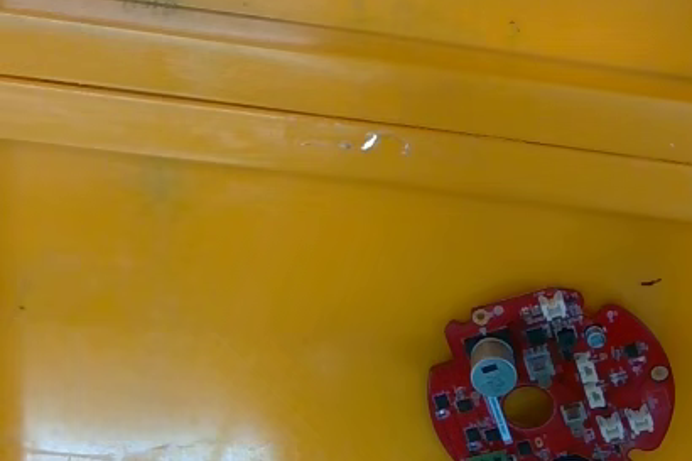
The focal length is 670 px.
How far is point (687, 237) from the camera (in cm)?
24.7
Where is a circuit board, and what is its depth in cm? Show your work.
Location: (603, 387)
Edges: (429, 400), (675, 386)
Span in the image = sqrt((675 - 429)^2 + (400 - 386)^2) = 246 px
True span ≈ 9.2 cm
Distance = focal length * true span / span in the image = 670 * 9.2 / 246 = 25.1 cm
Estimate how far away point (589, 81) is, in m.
0.215
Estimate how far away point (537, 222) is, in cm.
24.2
